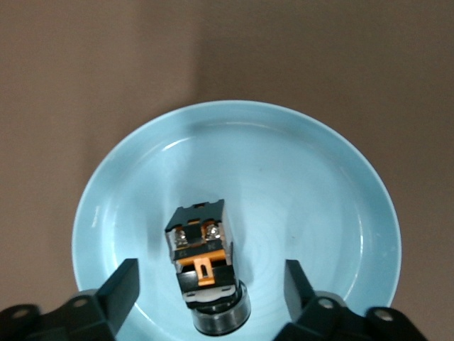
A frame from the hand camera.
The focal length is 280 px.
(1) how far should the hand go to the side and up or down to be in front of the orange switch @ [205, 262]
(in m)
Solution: 0.00m left and 0.02m up, roughly.
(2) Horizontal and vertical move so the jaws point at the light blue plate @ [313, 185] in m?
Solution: Needs 0.06m right and 0.06m up to point at the light blue plate @ [313, 185].
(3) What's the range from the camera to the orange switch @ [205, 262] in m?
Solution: Approximately 0.14m.
